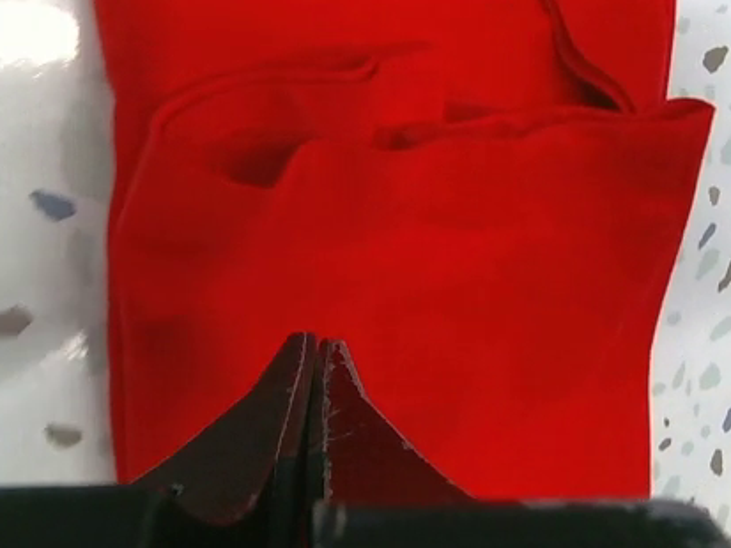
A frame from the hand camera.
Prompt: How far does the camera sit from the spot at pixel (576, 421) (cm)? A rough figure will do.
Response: 29 cm.

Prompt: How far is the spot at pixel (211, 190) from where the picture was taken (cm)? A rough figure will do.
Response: 17 cm.

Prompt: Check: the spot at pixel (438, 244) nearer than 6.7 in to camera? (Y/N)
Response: N.

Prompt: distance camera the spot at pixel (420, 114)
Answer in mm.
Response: 213 mm.

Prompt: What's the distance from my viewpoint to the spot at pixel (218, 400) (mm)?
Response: 195 mm.

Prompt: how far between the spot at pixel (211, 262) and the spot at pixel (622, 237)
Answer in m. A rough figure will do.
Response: 0.18 m.

